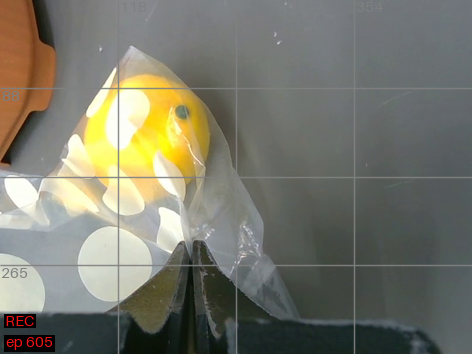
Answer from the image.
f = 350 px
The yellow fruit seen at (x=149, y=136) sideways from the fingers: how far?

20 millimeters left

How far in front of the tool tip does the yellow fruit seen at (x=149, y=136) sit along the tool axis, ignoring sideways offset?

46 millimeters

